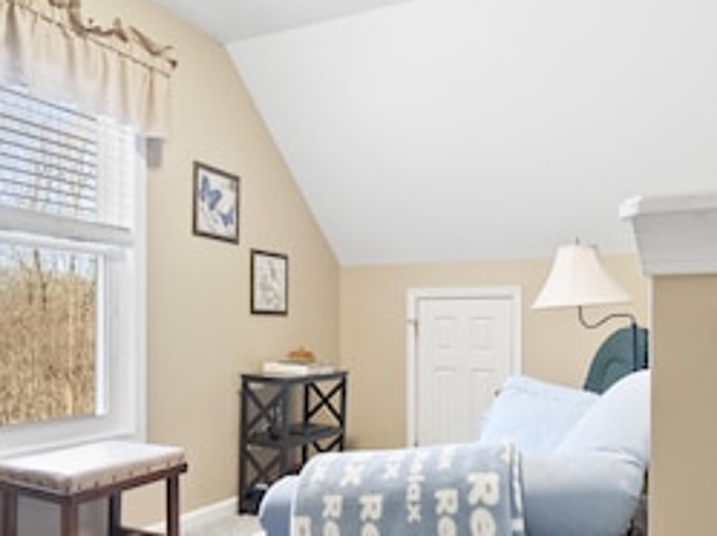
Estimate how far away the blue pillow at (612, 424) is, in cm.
152.1
